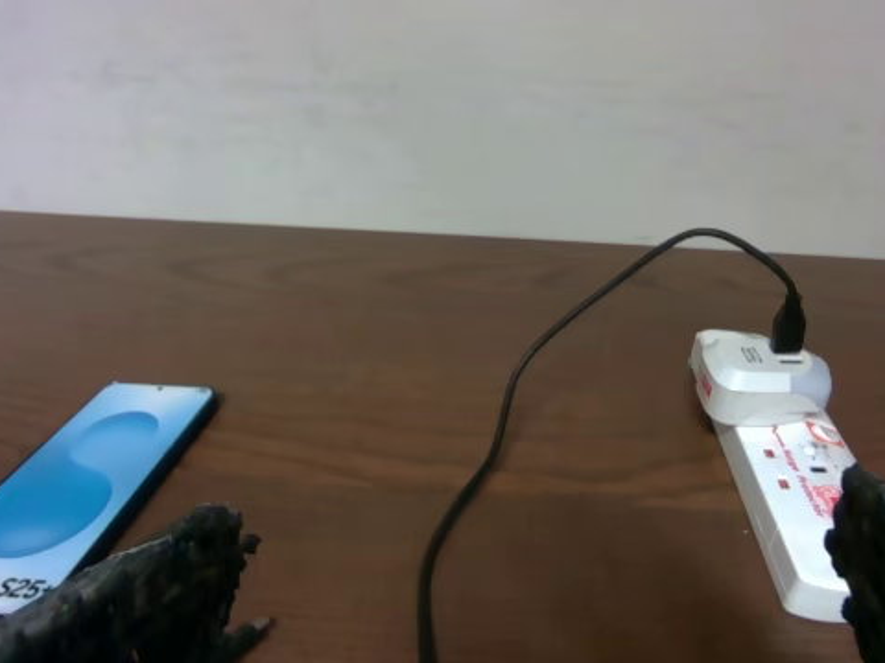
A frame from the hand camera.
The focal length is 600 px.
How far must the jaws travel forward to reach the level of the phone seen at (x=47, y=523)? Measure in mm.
136 mm
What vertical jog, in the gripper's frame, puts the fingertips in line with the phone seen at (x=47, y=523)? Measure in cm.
down 12.2 cm
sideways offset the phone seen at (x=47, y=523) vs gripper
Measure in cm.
left 21.4 cm
